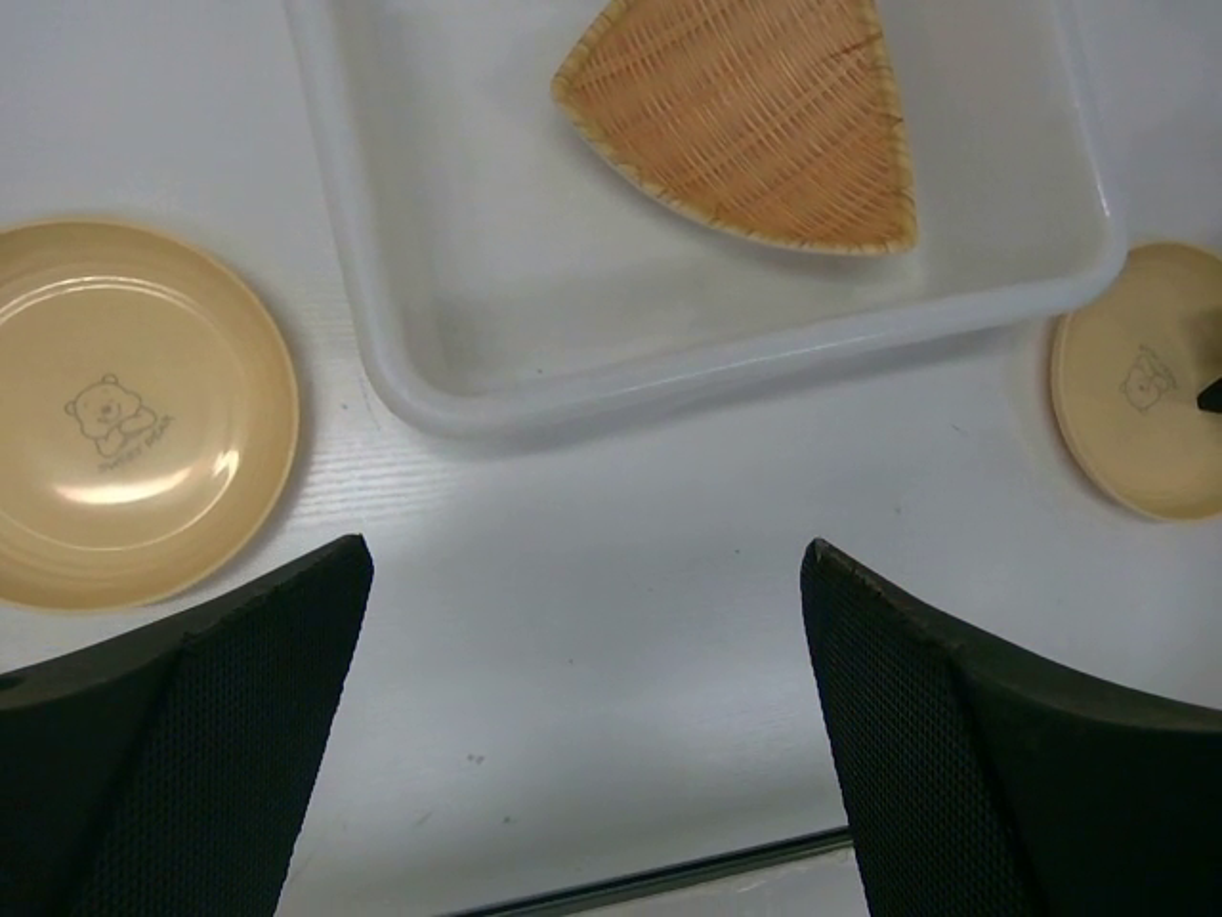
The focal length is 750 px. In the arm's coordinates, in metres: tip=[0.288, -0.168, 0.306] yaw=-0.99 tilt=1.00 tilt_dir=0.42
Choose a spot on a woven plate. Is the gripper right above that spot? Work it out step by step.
Woven plate: at (749, 113)
Spot straight below the gripper: (477, 542)
Gap right in the picture ≈ 0.153 m
Gap up in the picture ≈ 0.260 m
Picture right, in the arm's axes = (cos(yaw), sin(yaw)) = (cos(-0.99), sin(-0.99)) = (0.549, -0.836)
Picture up, in the arm's axes = (-sin(yaw), cos(yaw)) = (0.836, 0.549)
Move = gap right × picture right + gap up × picture up = 0.153 × (0.549, -0.836) + 0.260 × (0.836, 0.549) = (0.301, 0.015) m
Target = tip + move = (0.288, -0.168) + (0.301, 0.015) = (0.589, -0.153) m
Length of the move = √(0.301² + 0.015²) = 0.301 m
Lined up (within 0.02 m)? 0.301 ≥ 0.02, so no
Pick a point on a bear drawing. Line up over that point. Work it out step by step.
Bear drawing: at (111, 415)
Spot straight below the gripper: (477, 542)
Gap right in the picture ≈ -0.193 m
Gap up in the picture ≈ 0.063 m
Picture right, in the arm's axes = (cos(yaw), sin(yaw)) = (cos(-0.99), sin(-0.99)) = (0.549, -0.836)
Picture up, in the arm's axes = (-sin(yaw), cos(yaw)) = (0.836, 0.549)
Move = gap right × picture right + gap up × picture up = -0.193 × (0.549, -0.836) + 0.063 × (0.836, 0.549) = (-0.053, 0.196) m
Target = tip + move = (0.288, -0.168) + (-0.053, 0.196) = (0.235, 0.028) m
Length of the move = √((-0.053)² + 0.196²) = 0.203 m
Lined up before the move (within 0.02 m)? 0.203 ≥ 0.02, so no
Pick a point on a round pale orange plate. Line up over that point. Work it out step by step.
Round pale orange plate: at (149, 386)
Spot straight below the gripper: (477, 542)
Gap right in the picture ≈ -0.175 m
Gap up in the picture ≈ 0.079 m
Picture right, in the arm's axes = (cos(yaw), sin(yaw)) = (cos(-0.99), sin(-0.99)) = (0.549, -0.836)
Picture up, in the arm's axes = (-sin(yaw), cos(yaw)) = (0.836, 0.549)
Move = gap right × picture right + gap up × picture up = -0.175 × (0.549, -0.836) + 0.079 × (0.836, 0.549) = (-0.030, 0.190) m
Target = tip + move = (0.288, -0.168) + (-0.030, 0.190) = (0.258, 0.022) m
Length of the move = √((-0.030)² + 0.190²) = 0.192 m
Lined up before the move (within 0.02 m)? 0.192 ≥ 0.02, so no
